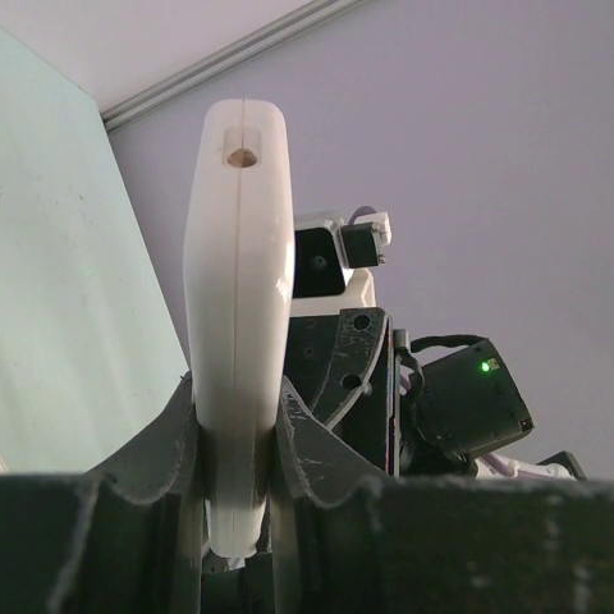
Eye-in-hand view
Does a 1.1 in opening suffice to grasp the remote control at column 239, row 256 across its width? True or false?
true
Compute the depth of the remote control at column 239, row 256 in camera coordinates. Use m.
0.080 m.
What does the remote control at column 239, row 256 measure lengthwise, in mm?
106 mm, roughly.
